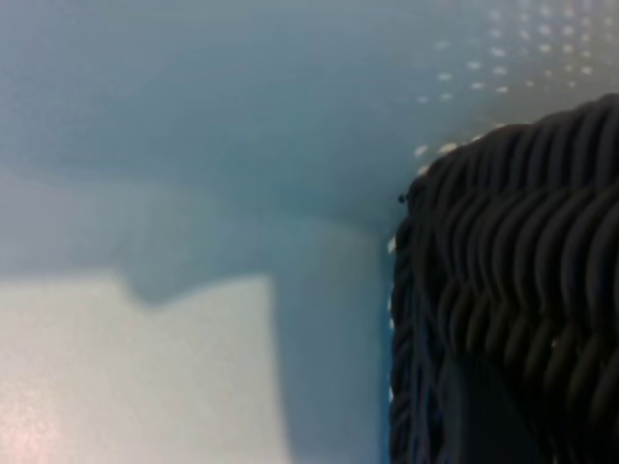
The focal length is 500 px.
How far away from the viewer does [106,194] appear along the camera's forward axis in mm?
121

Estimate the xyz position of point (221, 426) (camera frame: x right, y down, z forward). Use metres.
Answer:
(-0.029, 0.064, 0.156)

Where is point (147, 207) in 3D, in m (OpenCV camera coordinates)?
(-0.043, -0.003, 0.127)

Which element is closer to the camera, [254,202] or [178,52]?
[178,52]

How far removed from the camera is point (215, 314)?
145 millimetres

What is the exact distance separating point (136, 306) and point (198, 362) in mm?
27

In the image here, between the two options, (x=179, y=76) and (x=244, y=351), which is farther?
(x=244, y=351)

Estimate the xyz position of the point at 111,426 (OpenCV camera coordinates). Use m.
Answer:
(-0.055, 0.056, 0.137)

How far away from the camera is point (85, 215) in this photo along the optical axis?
0.120m

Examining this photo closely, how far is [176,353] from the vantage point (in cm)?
14.1

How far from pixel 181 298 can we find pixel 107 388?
3.0cm

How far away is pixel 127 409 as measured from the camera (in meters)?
0.138

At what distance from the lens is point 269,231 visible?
0.147 meters

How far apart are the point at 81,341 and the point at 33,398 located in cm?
1.7

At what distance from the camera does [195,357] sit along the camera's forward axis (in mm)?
145

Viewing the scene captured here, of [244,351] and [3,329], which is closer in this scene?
[3,329]

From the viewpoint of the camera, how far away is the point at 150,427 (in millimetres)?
143

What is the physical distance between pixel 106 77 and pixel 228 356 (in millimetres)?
85

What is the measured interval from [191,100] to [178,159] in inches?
0.60

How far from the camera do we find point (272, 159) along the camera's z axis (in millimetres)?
141
